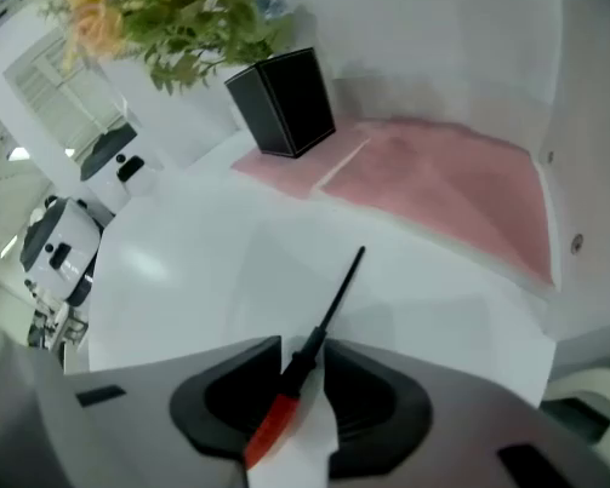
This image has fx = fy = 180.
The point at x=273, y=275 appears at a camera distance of 14.7 cm.
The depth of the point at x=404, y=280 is 11.2 cm.
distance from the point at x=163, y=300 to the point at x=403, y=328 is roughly 23.4 cm
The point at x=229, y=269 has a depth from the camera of 16.6 cm.
